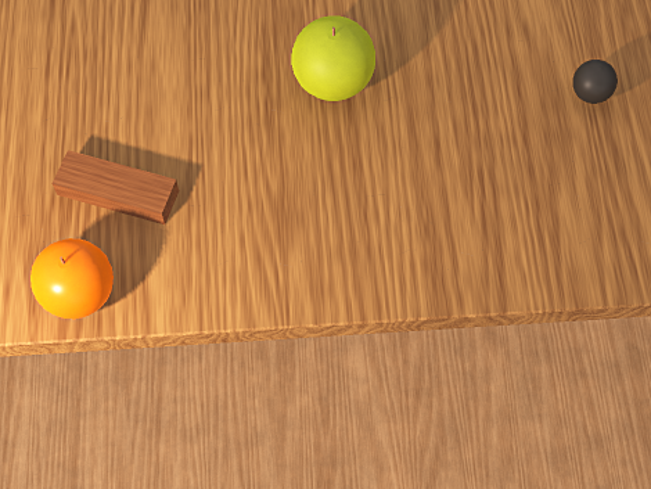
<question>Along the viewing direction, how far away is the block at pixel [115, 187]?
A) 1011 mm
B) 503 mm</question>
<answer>A</answer>
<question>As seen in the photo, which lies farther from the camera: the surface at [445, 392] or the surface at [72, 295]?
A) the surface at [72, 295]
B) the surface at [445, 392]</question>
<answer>B</answer>
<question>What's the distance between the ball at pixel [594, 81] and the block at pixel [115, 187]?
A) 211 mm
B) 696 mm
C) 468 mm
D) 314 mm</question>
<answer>C</answer>
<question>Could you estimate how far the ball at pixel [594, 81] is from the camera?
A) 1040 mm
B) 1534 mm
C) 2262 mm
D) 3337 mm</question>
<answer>A</answer>
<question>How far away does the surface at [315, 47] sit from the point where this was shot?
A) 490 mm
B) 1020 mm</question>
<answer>B</answer>
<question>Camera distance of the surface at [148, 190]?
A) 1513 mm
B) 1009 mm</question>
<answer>B</answer>
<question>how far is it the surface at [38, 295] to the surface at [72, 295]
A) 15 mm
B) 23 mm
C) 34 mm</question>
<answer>C</answer>
